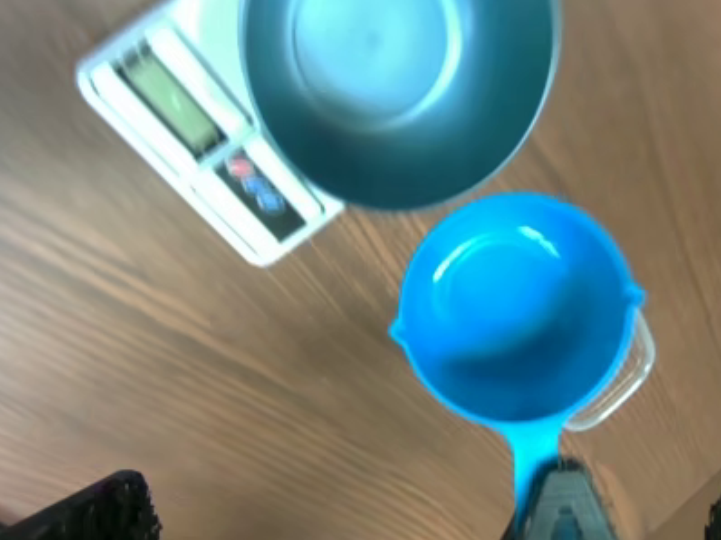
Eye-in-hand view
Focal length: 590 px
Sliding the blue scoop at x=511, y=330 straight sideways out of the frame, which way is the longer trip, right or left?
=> left
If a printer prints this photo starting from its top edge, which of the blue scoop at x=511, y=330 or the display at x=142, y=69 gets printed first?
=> the display
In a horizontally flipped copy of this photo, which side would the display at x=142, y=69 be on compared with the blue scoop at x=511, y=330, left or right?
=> right
